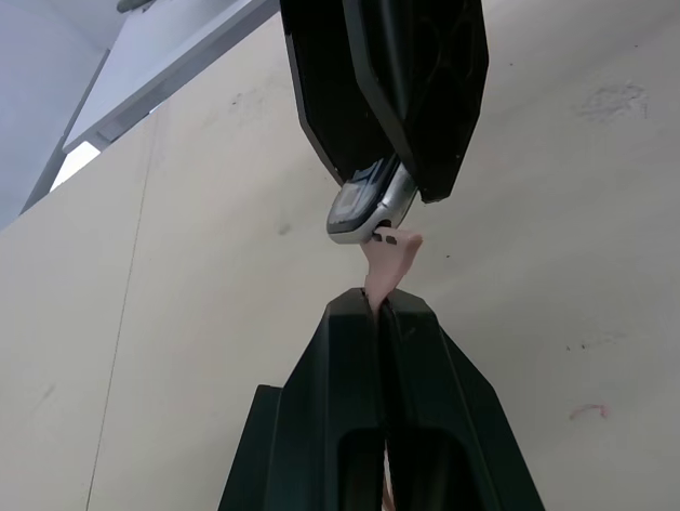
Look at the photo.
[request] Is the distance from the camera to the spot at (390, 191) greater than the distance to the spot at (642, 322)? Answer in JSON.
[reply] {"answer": false}
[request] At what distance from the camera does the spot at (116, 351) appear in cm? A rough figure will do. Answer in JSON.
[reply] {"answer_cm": 29}
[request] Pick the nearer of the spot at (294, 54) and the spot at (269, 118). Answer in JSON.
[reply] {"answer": "spot at (294, 54)"}
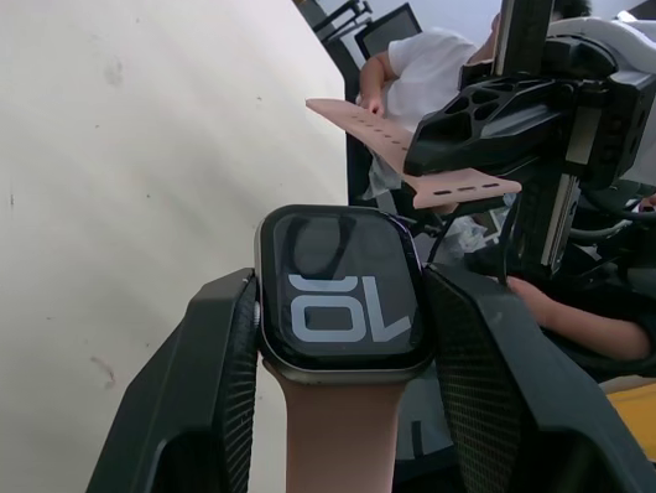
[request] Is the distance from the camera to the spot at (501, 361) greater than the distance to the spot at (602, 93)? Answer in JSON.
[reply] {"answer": false}
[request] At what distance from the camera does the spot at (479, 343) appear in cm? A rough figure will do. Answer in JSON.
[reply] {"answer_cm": 7}
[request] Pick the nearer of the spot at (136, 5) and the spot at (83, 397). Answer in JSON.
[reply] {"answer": "spot at (83, 397)"}
